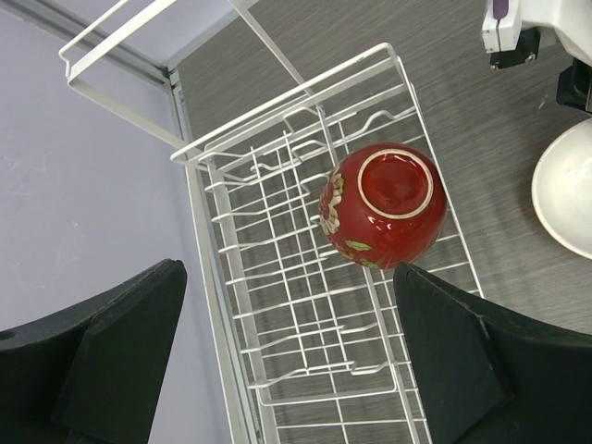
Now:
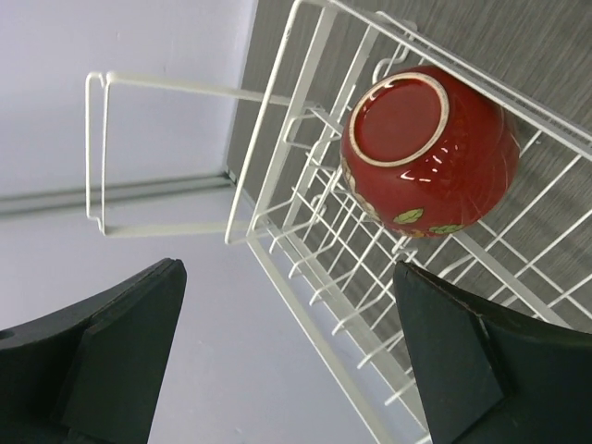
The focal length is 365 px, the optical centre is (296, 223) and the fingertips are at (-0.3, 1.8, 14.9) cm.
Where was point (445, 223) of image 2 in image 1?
[371, 260]
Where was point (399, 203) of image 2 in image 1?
[356, 233]
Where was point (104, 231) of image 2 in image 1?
[70, 80]
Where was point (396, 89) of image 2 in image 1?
[406, 165]
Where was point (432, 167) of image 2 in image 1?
[389, 225]
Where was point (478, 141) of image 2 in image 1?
[425, 226]
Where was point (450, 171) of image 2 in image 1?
[397, 234]
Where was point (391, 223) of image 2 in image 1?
[341, 240]
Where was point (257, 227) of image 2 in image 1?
[202, 159]
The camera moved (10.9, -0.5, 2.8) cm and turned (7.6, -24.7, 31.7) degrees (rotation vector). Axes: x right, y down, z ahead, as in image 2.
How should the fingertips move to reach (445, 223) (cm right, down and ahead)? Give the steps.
Match in image 1: (371, 260)
Lens distortion: small
With the camera's turn undone = (371, 260) rotated by (-7.6, 24.7, -31.7) degrees = (585, 215)
Disparity in x = 585 − 445 = 140 px
Pixels from centre = 585 − 296 = 289 px
Depth = (focal length × move right − pixels from centre × move ahead) / disparity = (365 × 10.9 − 289 × 2.8) / 140 = (3978.5 − 809.2) / 140 = 3169.3 / 140 = 22.6 cm
Right of the camera = (x − centre x) × depth / focal length = (445 − 296) × 22.6 / 365 = 9.2 cm
Down from the camera = (y − centre y) × depth / focal length = (223 − 223) × 22.6 / 365 = 0.0 cm
Offset = (right, down, depth) − fingertips = (9.2, 0.0, 22.6) − (-0.3, 1.8, 14.9) = (9.5, -1.8, 7.7) cm
Between the fingers? no
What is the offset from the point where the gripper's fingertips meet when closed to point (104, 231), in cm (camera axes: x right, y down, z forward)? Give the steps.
Match in image 1: (70, 80)
Lens distortion: small
With the camera's turn undone = (70, 80) rotated by (-7.6, 24.7, -31.7) degrees = (227, 225)
Disparity in x = 227 − 104 = 123 px
Pixels from centre = 227 − 296 = -69 px
Depth = (focal length × move right − pixels from centre × move ahead) / disparity = (365 × 10.9 − (-69) × 2.8) / 123 = (3978.5 − (-193.2)) / 123 = 4171.7 / 123 = 33.9 cm
Right of the camera ≈ -18.1 cm
Down from the camera ≈ 0.7 cm
Offset = (right, down, depth) − fingertips = (-18.1, 0.7, 33.9) − (-0.3, 1.8, 14.9) = (-17.8, -1.1, 19.0) cm
Between the fingers? no
